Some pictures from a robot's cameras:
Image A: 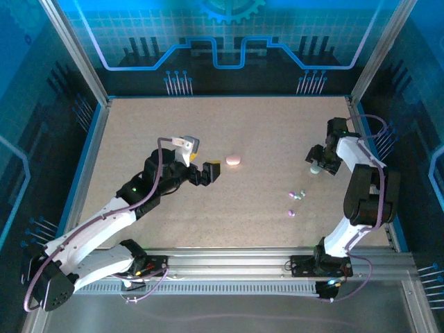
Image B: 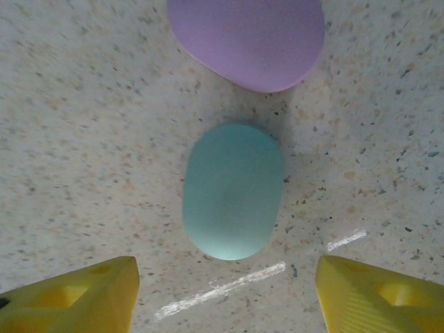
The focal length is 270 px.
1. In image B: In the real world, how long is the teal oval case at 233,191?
59 mm
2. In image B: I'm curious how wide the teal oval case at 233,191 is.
40 mm
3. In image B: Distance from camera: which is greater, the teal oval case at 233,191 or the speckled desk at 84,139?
The speckled desk
